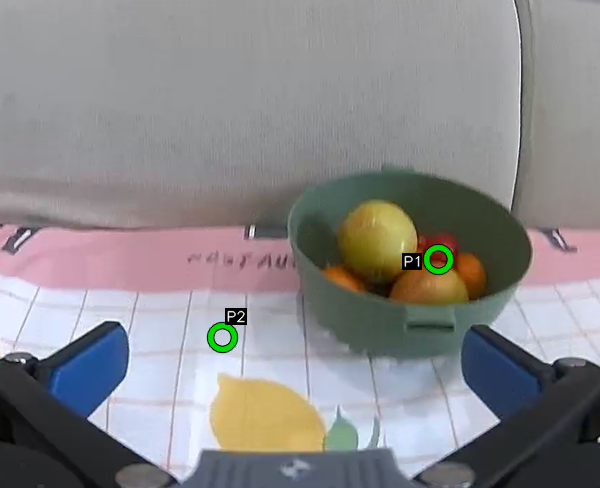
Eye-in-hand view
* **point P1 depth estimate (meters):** 0.39
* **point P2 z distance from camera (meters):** 0.41
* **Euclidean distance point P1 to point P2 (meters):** 0.18
